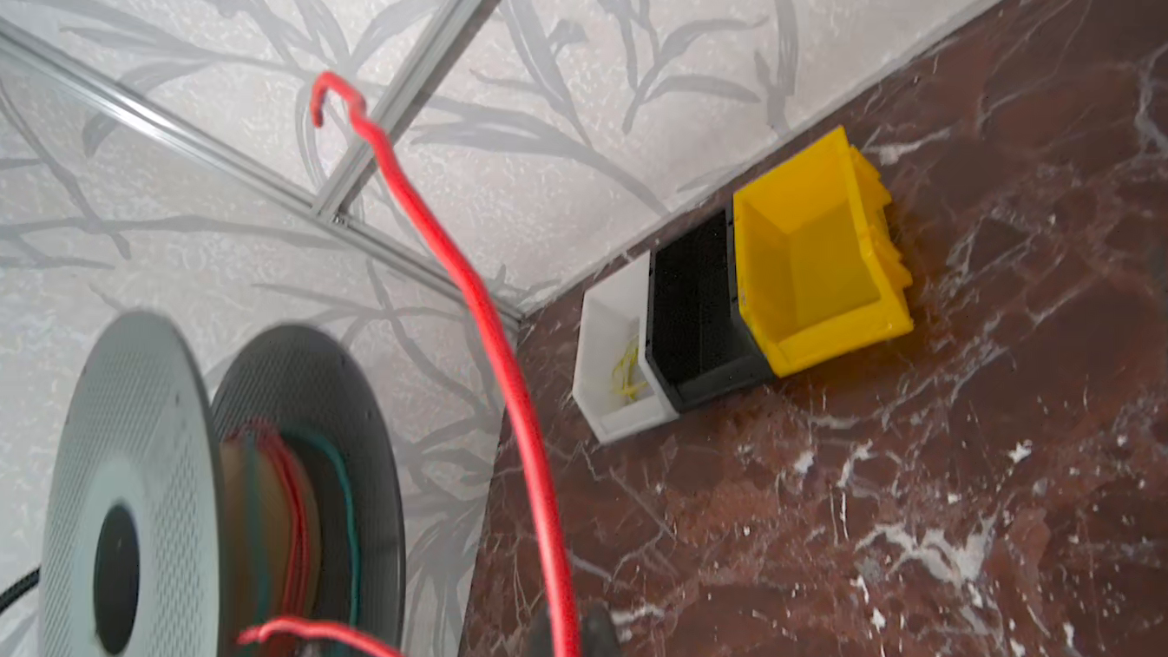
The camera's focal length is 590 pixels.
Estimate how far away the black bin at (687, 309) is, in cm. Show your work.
Actual size ≈ 18.3 cm
Opposite edges: (676, 238), (718, 396)
Apparent size = √((718 − 676)² + (396 − 238)²) = 163 px
Distance = focal length × actual size / apparent size = 590 × 18.3 / 163 = 66.2 cm
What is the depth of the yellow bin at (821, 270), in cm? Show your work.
Actual size ≈ 18.6 cm
Opposite edges: (783, 164), (849, 351)
Apparent size = √((849 − 783)² + (351 − 164)²) = 198 px
Distance = focal length × actual size / apparent size = 590 × 18.6 / 198 = 55.4 cm
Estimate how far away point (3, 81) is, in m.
0.771
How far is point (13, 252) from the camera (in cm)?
71.4
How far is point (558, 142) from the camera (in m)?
0.813
